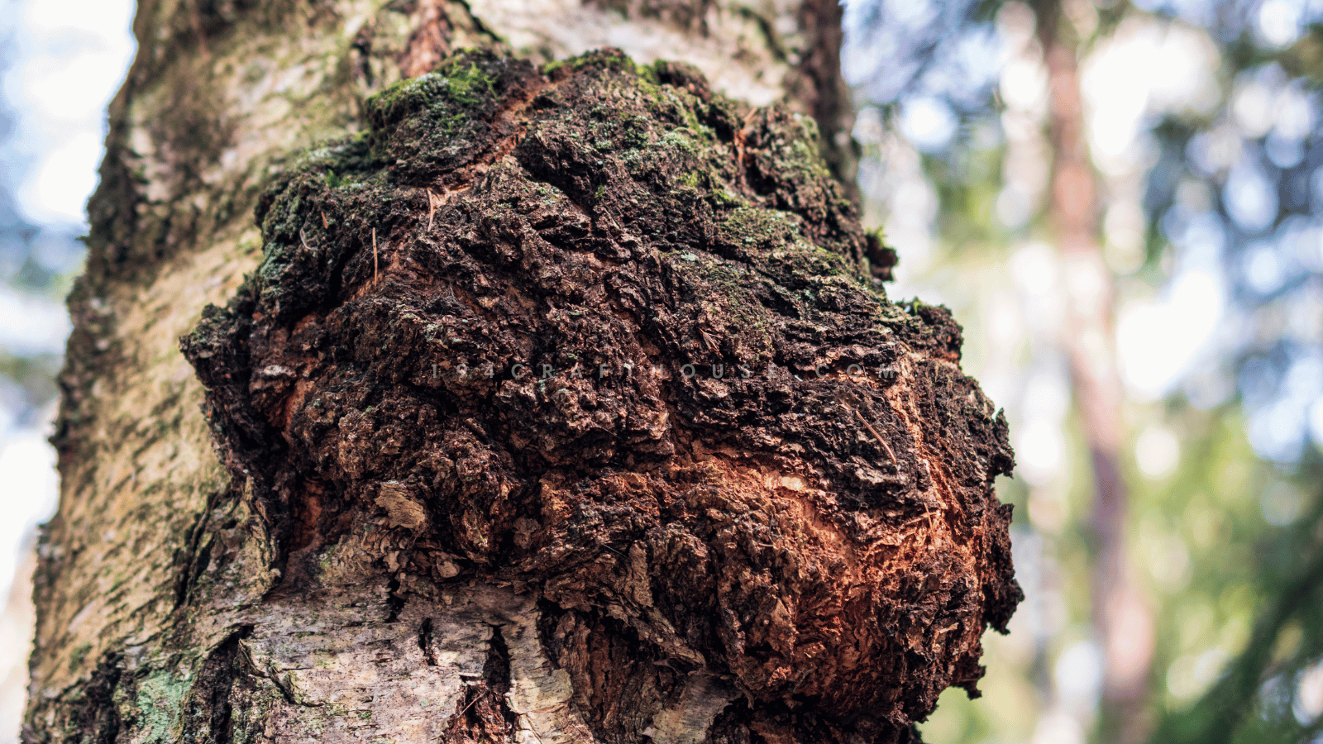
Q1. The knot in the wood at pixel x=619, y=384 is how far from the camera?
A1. 0.281m from the camera.

